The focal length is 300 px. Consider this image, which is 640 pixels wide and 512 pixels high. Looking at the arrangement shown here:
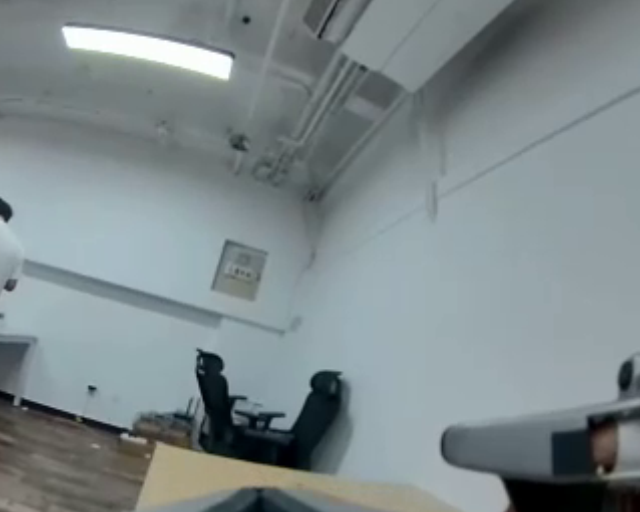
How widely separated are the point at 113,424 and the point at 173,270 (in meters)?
1.560

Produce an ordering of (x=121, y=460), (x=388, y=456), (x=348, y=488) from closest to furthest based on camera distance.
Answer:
(x=348, y=488) < (x=388, y=456) < (x=121, y=460)

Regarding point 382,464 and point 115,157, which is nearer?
point 382,464

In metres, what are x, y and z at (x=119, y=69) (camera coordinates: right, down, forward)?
(-1.557, -1.706, 2.157)

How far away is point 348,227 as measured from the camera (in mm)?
2561

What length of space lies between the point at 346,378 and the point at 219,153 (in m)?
2.420

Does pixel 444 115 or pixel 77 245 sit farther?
pixel 77 245

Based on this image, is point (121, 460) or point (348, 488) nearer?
point (348, 488)

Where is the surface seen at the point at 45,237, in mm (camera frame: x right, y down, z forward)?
(-2458, -329, 2127)

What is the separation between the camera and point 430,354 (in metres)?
1.249

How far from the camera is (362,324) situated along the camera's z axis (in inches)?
71.61

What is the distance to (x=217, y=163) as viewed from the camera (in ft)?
9.855

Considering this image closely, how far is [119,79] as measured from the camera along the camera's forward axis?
88.48 inches

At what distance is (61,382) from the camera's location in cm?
188.5

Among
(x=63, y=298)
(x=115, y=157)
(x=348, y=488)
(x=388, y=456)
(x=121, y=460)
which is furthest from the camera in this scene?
(x=115, y=157)

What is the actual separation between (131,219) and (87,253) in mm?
519

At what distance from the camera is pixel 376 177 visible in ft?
7.813

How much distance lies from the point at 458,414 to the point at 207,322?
224.3 centimetres

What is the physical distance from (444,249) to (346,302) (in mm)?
857

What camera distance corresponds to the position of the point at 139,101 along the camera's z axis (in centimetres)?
248.1

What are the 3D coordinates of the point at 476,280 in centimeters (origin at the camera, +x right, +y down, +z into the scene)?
(62.4, 7.3, 120.4)

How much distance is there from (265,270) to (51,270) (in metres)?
2.066

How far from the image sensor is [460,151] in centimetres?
160.1
